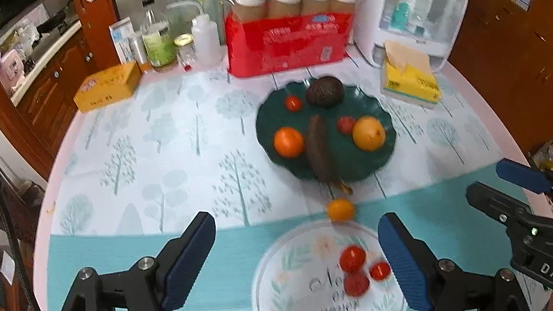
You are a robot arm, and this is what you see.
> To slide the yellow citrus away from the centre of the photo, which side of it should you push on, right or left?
Left
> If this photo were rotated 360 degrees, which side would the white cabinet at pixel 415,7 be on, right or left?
Right
